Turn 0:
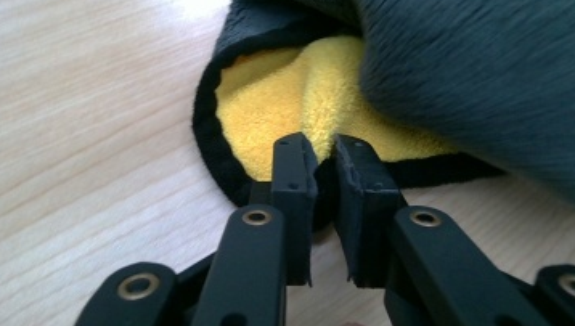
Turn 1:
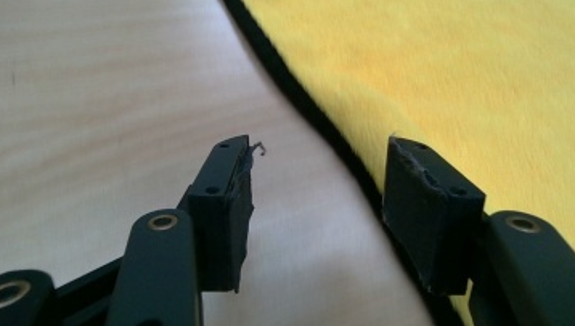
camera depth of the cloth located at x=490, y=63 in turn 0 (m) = 0.086
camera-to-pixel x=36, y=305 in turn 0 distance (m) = 0.100
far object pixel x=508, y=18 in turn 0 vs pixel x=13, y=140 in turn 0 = pixel x=13, y=140 in turn 0
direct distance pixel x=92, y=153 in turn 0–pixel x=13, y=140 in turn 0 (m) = 0.031
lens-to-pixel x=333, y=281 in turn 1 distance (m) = 0.125
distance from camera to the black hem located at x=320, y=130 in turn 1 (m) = 0.161
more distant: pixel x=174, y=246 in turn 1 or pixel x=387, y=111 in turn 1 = pixel x=387, y=111 in turn 1
